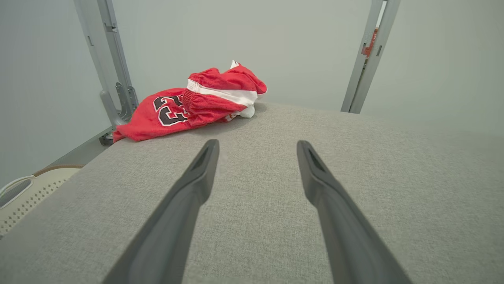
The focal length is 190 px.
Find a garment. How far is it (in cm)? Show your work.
Position in the image: (177, 109)
Opposite edges: (133, 113), (265, 84)
Size in the image = √((265 − 133)² + (113 − 84)²) = 135 px
True size ≈ 27.9 cm
Distance from the camera = focal length × true size / size in the image = 190 × 27.9 / 135 = 39.3 cm
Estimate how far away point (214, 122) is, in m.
0.384
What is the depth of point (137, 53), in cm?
83.3
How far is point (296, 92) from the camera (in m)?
0.772
